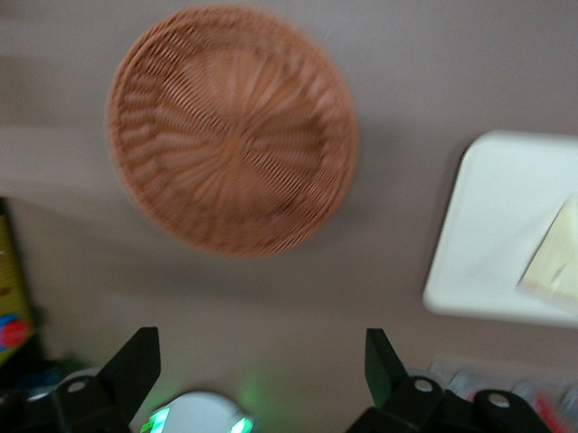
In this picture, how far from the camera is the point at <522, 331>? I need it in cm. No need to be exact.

Around 56 cm.

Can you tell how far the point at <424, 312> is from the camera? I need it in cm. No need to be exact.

Around 55 cm.

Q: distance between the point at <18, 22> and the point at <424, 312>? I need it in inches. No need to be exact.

Around 27 in.

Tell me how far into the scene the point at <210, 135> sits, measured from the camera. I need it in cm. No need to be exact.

Around 45 cm.

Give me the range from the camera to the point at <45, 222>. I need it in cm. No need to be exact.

Around 53 cm.

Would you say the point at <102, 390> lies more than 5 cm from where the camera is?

Yes.

